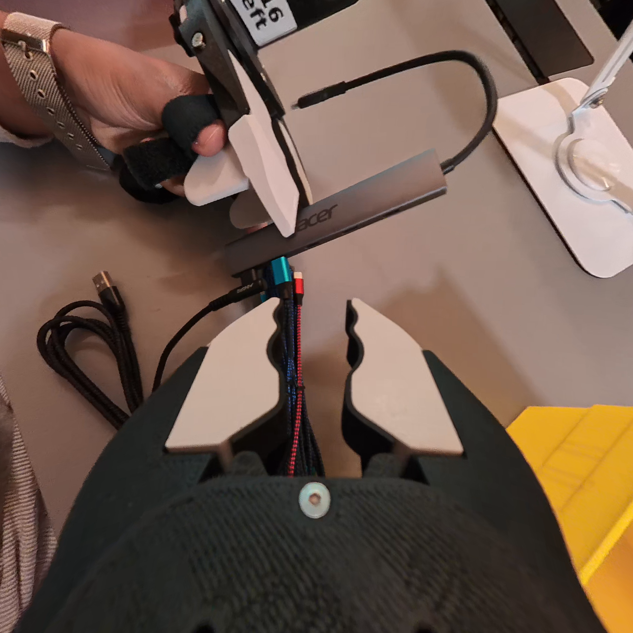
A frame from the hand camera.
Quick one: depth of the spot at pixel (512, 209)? 27.4 cm
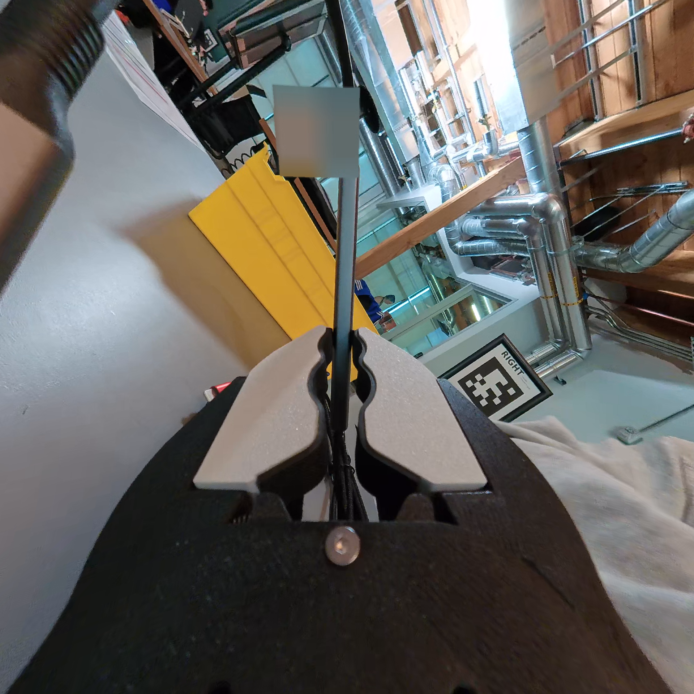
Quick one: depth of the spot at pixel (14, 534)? 6.9 cm
